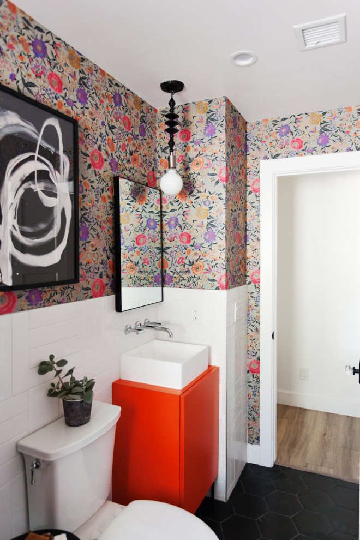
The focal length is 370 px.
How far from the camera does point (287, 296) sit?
11.4 feet

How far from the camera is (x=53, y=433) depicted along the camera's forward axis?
1409 millimetres

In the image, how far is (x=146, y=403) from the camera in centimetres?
184

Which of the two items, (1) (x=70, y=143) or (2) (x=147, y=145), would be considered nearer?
(1) (x=70, y=143)

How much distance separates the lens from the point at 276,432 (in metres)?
3.02

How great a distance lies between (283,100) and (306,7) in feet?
2.82

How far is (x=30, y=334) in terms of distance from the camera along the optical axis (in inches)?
55.8

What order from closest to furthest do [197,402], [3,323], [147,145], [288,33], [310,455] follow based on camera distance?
[3,323] → [288,33] → [197,402] → [147,145] → [310,455]

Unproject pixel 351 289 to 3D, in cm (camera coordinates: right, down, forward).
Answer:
(152, 18, 323)

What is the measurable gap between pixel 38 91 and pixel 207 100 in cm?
110

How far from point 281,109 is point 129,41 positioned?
116 cm

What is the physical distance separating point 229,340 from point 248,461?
105 centimetres

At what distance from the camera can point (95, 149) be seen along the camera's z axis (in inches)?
70.4

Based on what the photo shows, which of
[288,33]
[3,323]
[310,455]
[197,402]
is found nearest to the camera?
[3,323]

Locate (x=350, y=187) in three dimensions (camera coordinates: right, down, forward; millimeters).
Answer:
(1489, -717, 3193)

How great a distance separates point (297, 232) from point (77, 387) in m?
2.61

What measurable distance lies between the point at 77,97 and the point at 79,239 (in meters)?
0.65

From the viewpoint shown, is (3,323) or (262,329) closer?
(3,323)

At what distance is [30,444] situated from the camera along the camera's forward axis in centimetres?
133

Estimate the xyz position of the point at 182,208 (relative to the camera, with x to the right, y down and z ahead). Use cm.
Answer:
(2, -39, 231)

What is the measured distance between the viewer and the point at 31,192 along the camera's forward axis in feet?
4.56

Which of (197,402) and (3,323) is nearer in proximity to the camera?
(3,323)

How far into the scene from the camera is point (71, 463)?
1329 millimetres
